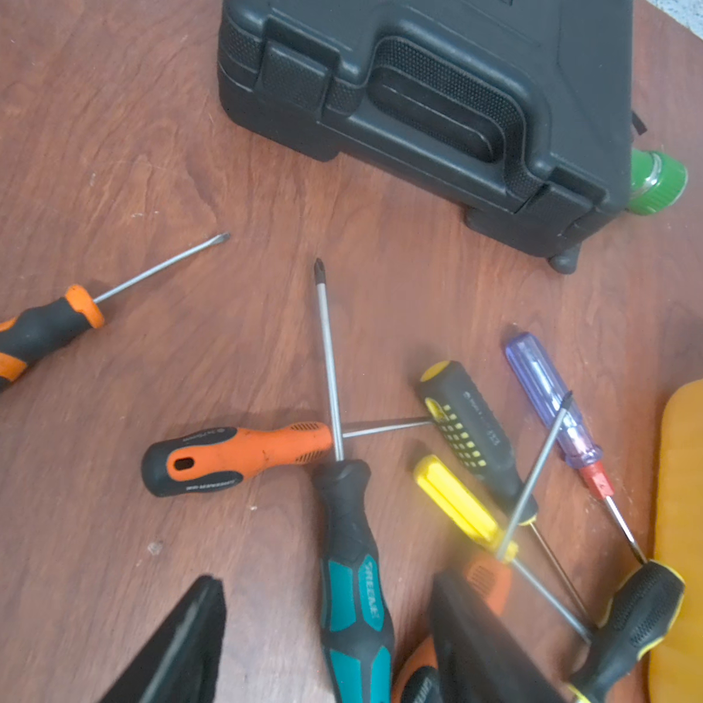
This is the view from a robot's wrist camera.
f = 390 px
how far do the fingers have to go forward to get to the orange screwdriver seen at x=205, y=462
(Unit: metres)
Roughly 0.068 metres.
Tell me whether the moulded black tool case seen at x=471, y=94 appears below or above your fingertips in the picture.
The moulded black tool case seen at x=471, y=94 appears above the fingertips in the picture.
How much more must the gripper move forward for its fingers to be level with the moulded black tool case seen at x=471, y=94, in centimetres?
Around 19.3 centimetres forward.
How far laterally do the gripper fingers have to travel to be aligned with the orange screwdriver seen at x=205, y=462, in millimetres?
It's 53 millimetres to the left.
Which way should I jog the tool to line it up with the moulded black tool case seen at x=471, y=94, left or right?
Hmm, right.
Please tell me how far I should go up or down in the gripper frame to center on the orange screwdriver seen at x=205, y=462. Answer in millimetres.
The up/down offset of the orange screwdriver seen at x=205, y=462 from the tool axis, in gripper coordinates, is 22 millimetres down.
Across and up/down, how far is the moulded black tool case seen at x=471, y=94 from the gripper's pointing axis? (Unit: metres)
You'd move 0.077 metres to the right and 0.114 metres up.
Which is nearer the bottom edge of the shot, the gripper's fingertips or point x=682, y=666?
Point x=682, y=666 is nearer the bottom of the shot than the gripper's fingertips.
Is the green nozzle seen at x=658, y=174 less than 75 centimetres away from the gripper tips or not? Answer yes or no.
Yes
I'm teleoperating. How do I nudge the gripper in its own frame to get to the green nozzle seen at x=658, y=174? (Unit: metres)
The hand-frame displacement from the fingertips to the green nozzle seen at x=658, y=174 is 0.230 metres to the right, 0.074 metres up and 0.240 metres forward.
